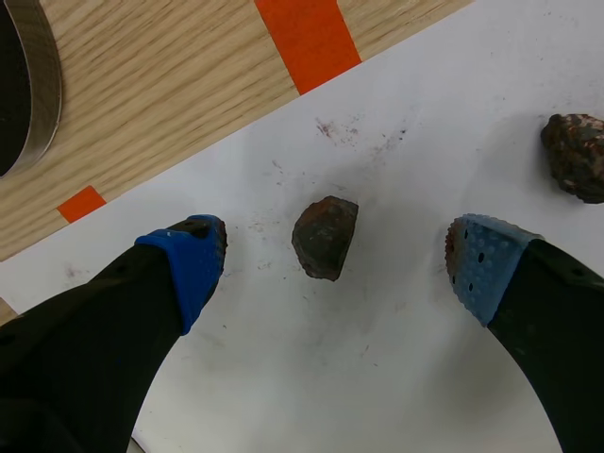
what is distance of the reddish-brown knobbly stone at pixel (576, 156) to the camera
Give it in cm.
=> About 9.3 centimeters
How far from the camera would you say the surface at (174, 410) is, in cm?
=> About 18.3 centimeters
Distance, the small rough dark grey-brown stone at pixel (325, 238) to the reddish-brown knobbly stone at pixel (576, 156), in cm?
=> About 6.9 centimeters
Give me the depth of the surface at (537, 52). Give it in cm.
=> About 9.8 centimeters
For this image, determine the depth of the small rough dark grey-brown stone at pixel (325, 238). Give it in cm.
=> About 11.3 centimeters
